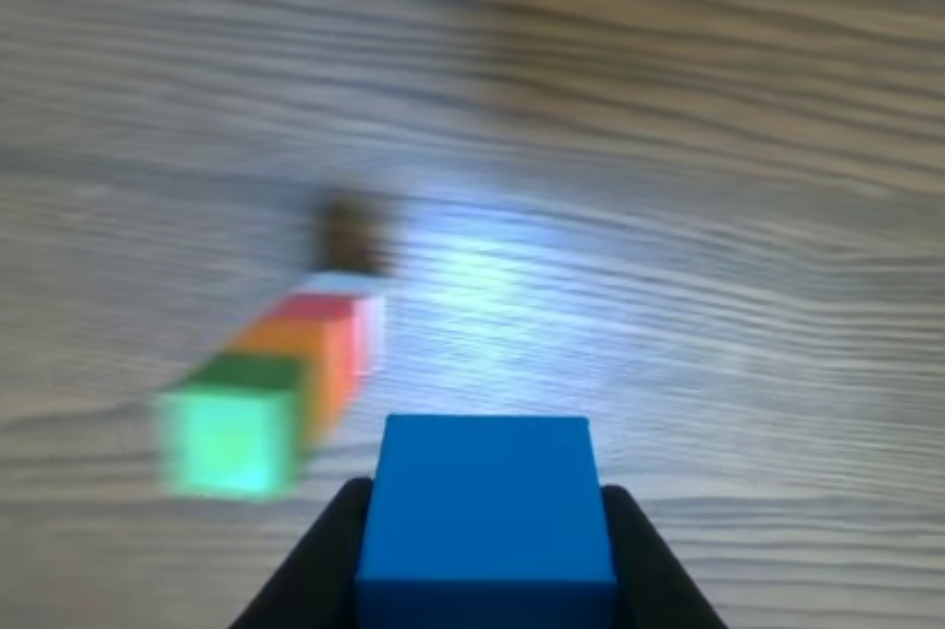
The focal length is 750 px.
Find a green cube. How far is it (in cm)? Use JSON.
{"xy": [231, 413], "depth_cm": 17.4}
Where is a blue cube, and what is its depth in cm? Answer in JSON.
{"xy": [488, 582], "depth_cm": 7.1}
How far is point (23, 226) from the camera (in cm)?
25.5
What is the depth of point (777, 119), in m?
0.229
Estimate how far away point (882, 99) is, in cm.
22.5
